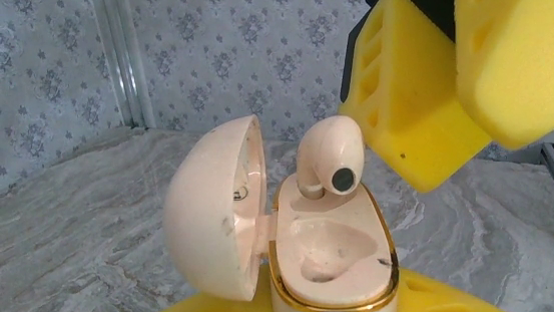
Q1. Does nudging the lid toward the left edge of the picture mean closing in on the white earbud at (331, 160) sideways?
A: no B: yes
A1. A: no

Q2. Sorting the lid and the white earbud at (331, 160) by pixel x in ascending order, which comes first, the lid or the white earbud at (331, 160)?
A: the white earbud B: the lid
A2. B: the lid

